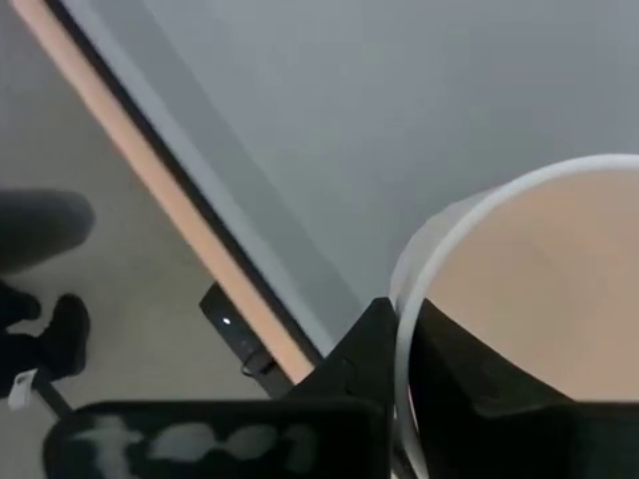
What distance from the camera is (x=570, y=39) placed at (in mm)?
150

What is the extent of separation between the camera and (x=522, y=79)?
6.22 inches

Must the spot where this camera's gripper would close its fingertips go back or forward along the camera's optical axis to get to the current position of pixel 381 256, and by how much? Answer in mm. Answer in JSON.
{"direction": "forward", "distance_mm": 83}

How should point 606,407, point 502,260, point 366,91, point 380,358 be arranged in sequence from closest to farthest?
point 606,407, point 380,358, point 502,260, point 366,91

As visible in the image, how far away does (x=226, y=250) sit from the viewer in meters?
0.190

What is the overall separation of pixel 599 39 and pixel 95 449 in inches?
7.36

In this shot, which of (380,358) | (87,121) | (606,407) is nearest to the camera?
(606,407)

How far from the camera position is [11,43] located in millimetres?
848

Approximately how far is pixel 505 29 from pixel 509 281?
0.311ft

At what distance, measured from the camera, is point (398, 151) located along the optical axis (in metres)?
0.178

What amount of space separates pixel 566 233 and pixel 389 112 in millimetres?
84

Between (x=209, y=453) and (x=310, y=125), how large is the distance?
0.539 feet

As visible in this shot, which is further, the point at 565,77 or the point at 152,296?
the point at 152,296

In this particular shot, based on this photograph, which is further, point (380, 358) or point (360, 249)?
point (360, 249)

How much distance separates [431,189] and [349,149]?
0.039 metres

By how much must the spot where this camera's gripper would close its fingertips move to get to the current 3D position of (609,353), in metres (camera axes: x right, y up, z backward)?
(0.072, -0.017, -0.022)

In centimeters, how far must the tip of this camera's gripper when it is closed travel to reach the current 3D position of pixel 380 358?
3.8

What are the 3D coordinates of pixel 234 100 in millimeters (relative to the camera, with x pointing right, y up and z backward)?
(-37, 61, -195)

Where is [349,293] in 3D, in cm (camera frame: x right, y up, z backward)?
(1.4, -2.5, -19.7)

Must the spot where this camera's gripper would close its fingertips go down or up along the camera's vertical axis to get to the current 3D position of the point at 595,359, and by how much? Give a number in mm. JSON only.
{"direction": "down", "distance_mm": 20}

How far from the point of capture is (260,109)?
192 millimetres

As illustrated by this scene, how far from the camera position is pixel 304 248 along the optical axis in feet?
0.636

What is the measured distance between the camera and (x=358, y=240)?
192 millimetres

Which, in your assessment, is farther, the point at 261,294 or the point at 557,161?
the point at 261,294

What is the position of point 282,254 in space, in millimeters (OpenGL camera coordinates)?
(-15, -7, -186)

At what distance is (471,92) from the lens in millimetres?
165

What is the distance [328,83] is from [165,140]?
2.77 inches
